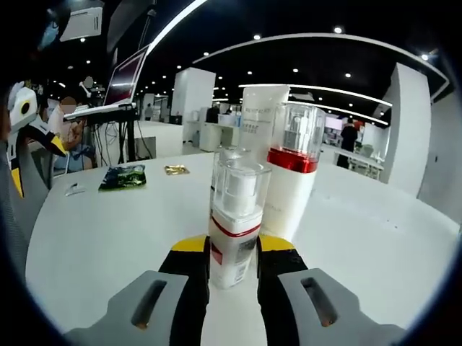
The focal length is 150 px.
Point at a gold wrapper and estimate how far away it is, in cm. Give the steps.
Position in the image: (177, 169)
Edges: (165, 170), (188, 170)
Size in pixels = 188 − 165 = 23 px
Real size ≈ 6.4 cm
Depth = focal length × real size / size in pixels = 150 × 6.4 / 23 = 41.7 cm
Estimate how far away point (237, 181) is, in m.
0.085
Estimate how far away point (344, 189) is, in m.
0.416
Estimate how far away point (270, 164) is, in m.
0.117
